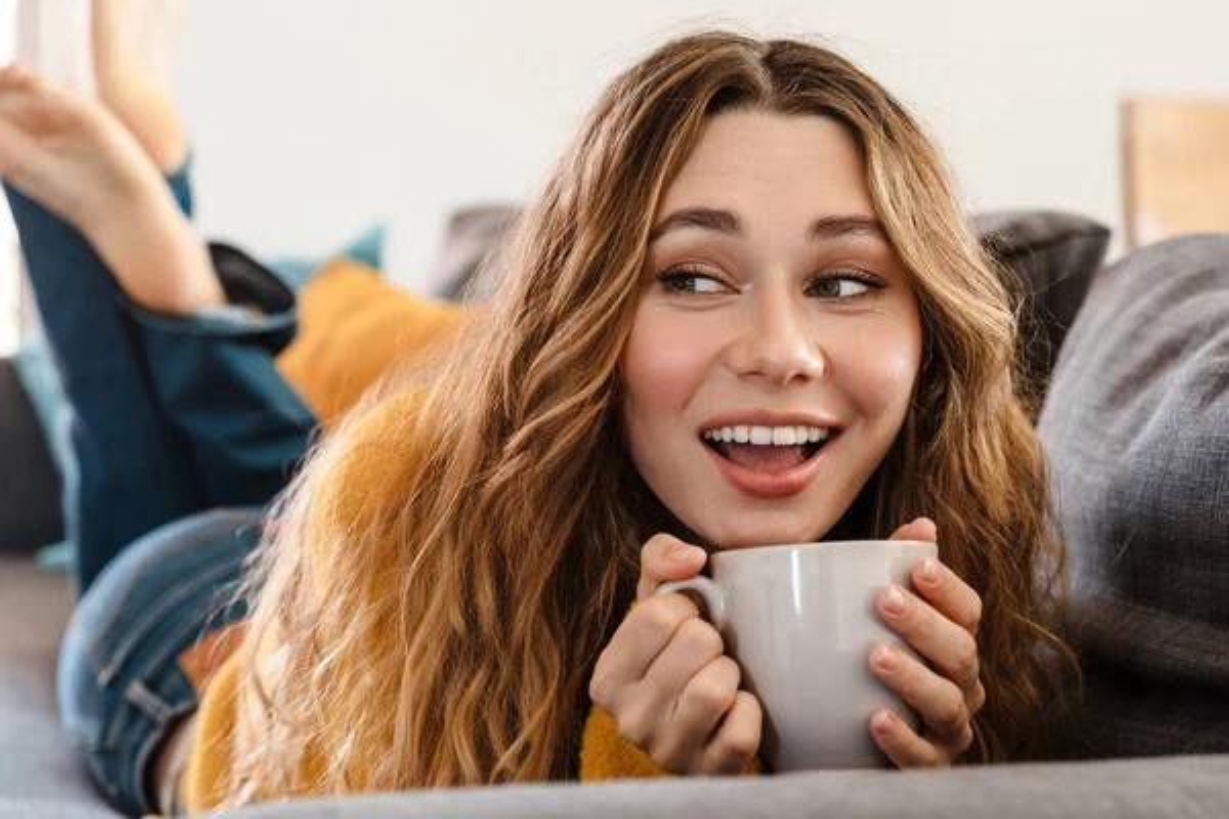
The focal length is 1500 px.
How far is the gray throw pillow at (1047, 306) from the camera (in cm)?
130.4
